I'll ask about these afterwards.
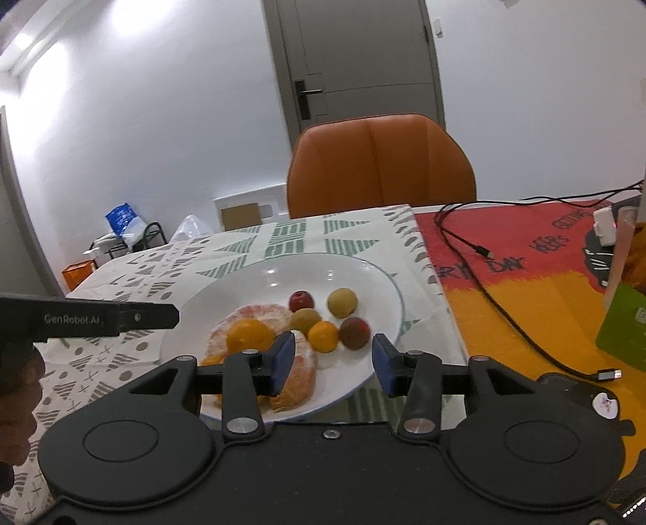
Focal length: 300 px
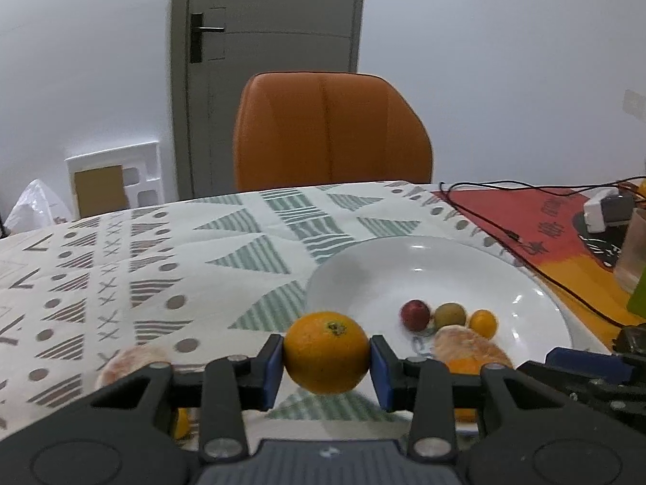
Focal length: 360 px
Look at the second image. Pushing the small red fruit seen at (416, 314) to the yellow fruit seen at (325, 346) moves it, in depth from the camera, closer
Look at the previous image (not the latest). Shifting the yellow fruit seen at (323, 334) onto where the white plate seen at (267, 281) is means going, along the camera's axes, 6.2 cm to the left, 3.7 cm up and 8.5 cm forward.
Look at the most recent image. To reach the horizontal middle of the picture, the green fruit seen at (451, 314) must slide left.
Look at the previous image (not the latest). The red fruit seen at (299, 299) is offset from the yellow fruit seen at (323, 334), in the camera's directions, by 2.4 cm to the left, 2.2 cm up and 5.0 cm forward.
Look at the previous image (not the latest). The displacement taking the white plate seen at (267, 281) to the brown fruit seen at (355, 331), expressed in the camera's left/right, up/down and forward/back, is 8.7 cm to the right, 3.4 cm down and 8.6 cm back.
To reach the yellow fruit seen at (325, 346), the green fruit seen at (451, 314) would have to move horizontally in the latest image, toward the left.
